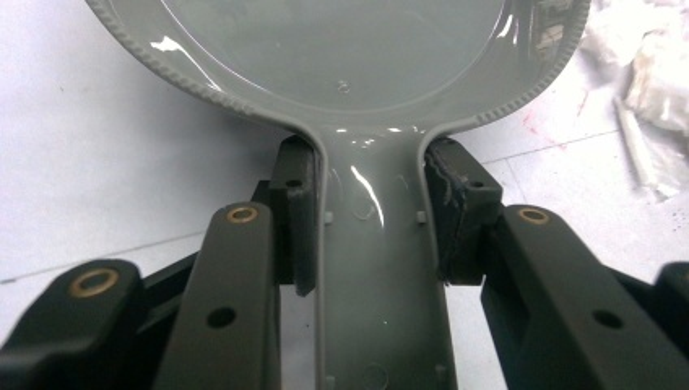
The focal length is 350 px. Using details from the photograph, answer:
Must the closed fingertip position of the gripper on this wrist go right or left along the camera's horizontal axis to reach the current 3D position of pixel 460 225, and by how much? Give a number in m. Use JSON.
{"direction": "right", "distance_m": 0.021}

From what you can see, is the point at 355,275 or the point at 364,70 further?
the point at 364,70

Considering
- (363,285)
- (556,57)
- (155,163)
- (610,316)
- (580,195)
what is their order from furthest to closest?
(580,195)
(155,163)
(556,57)
(363,285)
(610,316)

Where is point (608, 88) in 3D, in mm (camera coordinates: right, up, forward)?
(139, 56, 184)

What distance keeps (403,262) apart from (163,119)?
0.11 meters

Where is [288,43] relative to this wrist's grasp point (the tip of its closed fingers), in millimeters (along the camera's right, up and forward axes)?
(-24, 48, 13)

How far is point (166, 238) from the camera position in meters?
0.12

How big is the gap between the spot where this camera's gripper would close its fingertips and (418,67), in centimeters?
4.8

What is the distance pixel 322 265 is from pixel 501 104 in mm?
70

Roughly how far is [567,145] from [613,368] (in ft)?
0.49

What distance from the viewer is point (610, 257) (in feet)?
0.49

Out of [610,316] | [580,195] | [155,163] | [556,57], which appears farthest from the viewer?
[580,195]

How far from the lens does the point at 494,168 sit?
0.16m

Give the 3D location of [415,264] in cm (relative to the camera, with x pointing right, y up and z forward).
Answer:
(1.7, -1.7, 8.5)

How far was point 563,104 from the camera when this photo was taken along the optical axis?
17.5cm

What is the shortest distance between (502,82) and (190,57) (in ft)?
0.32

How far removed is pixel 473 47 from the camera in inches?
5.00

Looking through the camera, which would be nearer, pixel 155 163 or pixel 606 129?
pixel 155 163

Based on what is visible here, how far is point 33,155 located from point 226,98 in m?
0.09

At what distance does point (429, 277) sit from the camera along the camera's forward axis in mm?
84

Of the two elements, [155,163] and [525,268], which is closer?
[525,268]

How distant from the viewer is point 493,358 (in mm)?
129

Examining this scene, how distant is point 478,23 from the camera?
0.424 feet

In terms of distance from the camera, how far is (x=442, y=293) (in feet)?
0.27

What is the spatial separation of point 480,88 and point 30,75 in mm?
167

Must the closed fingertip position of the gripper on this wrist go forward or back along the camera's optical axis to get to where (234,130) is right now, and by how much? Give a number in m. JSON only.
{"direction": "forward", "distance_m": 0.035}

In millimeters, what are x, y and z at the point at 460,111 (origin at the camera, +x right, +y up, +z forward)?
(36, 26, 108)
